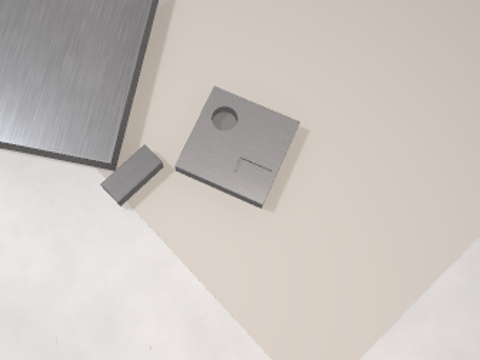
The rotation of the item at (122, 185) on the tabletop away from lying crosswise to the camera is 45 deg.
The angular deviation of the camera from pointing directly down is 16 deg.
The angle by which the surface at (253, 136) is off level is 0 deg.
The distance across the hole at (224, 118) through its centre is 2.6 cm.
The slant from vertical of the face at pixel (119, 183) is 90 deg.
